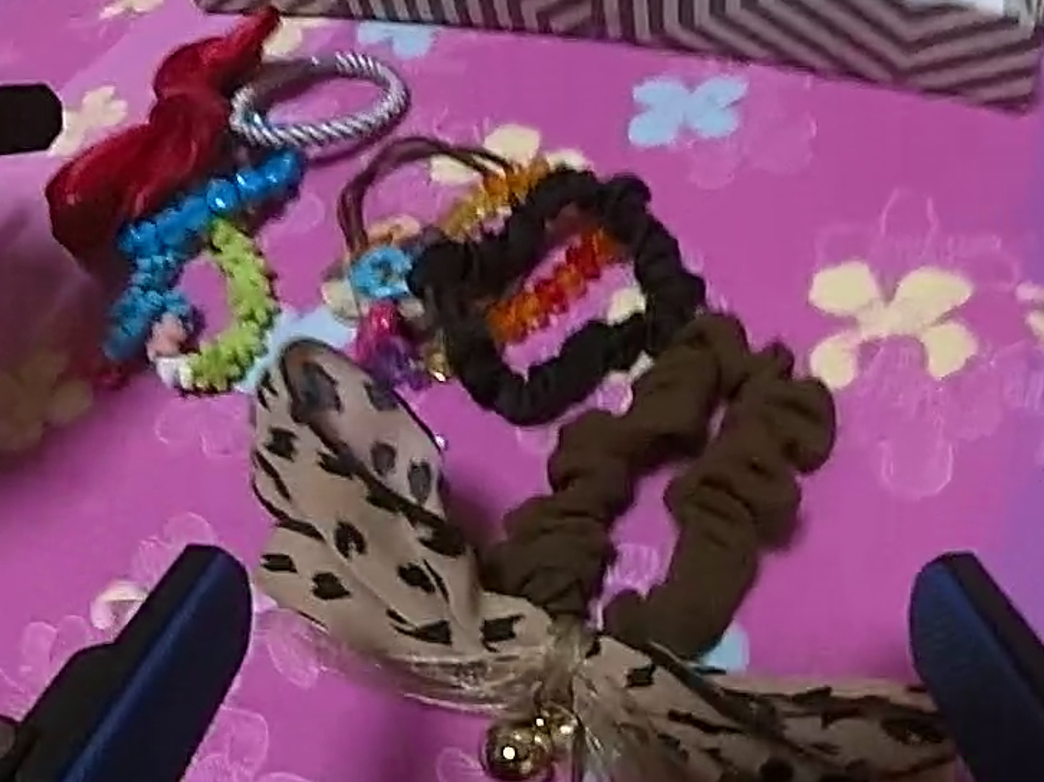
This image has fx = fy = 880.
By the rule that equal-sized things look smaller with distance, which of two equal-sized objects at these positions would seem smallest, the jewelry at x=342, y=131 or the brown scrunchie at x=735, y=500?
The jewelry.
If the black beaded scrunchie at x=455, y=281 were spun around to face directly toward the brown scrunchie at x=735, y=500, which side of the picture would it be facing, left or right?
Right.
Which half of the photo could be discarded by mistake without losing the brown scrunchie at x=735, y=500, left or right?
Left.
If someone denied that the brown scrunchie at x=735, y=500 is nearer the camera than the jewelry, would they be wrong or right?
Wrong.
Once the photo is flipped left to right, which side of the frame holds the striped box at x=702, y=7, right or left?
Left.
